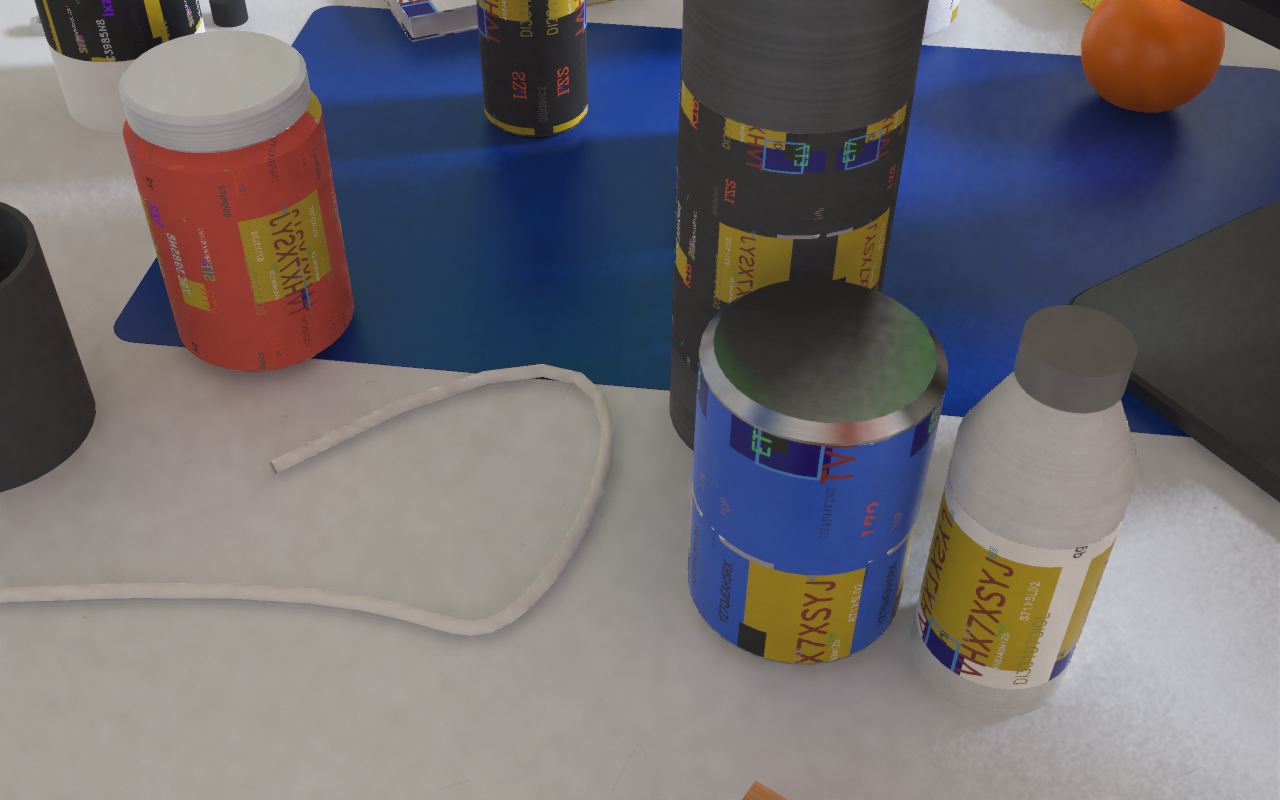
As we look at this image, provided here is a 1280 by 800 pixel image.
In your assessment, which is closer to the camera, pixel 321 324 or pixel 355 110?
pixel 321 324

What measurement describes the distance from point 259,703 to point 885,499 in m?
0.211

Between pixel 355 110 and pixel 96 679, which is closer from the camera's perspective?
pixel 96 679

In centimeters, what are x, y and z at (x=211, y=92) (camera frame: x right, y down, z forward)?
(-15.3, -11.0, 49.1)

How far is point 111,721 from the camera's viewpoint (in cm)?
43.7

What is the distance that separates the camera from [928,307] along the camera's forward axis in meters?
0.596

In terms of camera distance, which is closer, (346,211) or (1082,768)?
(1082,768)

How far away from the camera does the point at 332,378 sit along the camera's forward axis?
1.833 feet

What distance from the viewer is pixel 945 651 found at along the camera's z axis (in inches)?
17.09

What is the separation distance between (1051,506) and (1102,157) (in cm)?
36.4

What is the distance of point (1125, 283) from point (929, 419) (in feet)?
0.796

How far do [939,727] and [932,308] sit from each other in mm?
216

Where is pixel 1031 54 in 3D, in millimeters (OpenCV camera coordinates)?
(218, -192, 763)

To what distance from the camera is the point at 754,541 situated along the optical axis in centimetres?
41.8

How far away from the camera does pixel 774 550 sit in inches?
16.39

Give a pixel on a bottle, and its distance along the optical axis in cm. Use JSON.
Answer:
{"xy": [1028, 517], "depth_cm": 38.0}

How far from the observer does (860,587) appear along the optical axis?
1.408ft

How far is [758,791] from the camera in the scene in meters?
0.389
